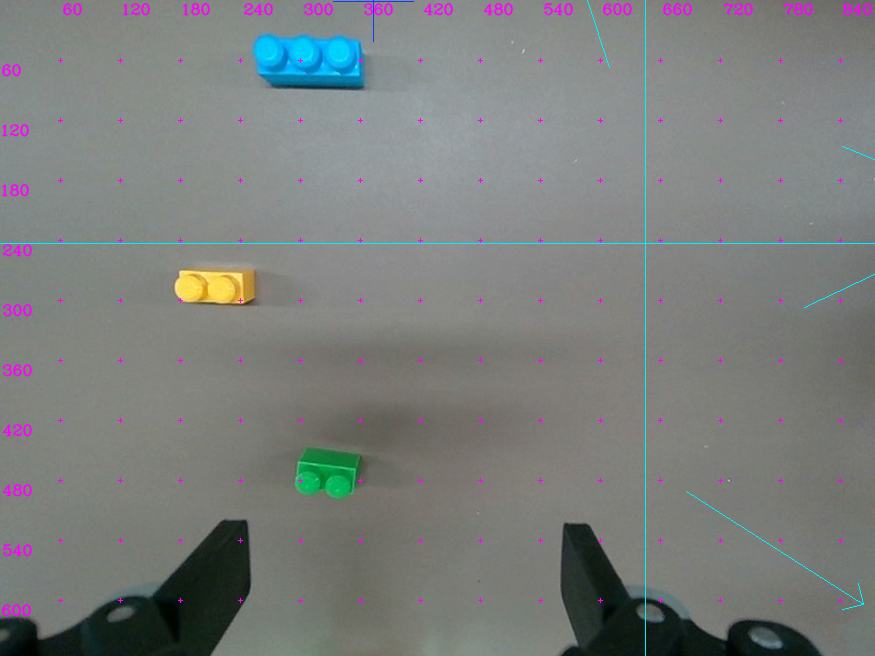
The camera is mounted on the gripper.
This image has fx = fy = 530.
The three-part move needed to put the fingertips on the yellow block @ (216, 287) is 21 cm left, 8 cm up and 35 cm forward.
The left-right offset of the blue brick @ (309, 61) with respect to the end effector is 11 cm left.
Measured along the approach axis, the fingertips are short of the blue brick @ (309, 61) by 33 cm.
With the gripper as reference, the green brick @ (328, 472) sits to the left.
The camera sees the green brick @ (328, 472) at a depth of 56 cm.
